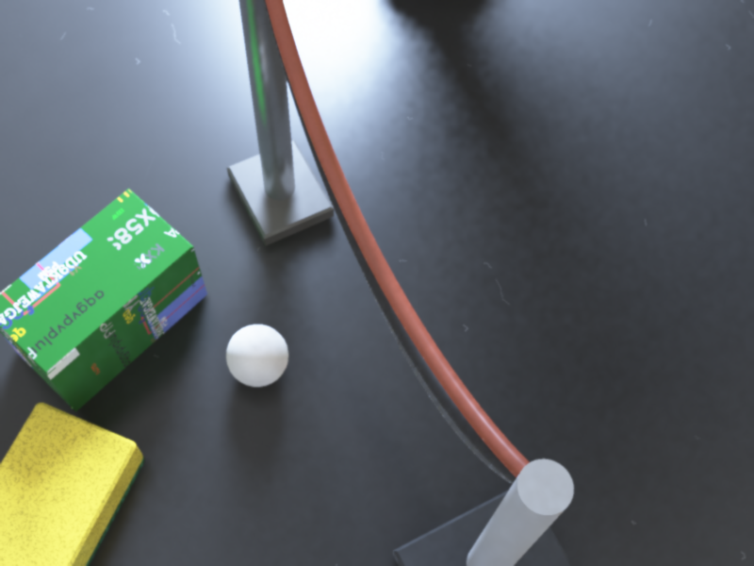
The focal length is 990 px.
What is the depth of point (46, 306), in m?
0.64
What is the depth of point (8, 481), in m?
0.63
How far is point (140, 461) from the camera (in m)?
0.66
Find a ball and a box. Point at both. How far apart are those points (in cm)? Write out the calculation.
Ball: at (256, 356), depth ≈ 66.5 cm
Box: at (101, 298), depth ≈ 64.0 cm
Difference in the image plane ≈ 10.5 cm
Depth difference = 66.5 − 64.0 = 2.5 cm
Distance = √(difference in the image plane² + depth difference²) = √(10.5² + 2.5²) = 10.8 cm
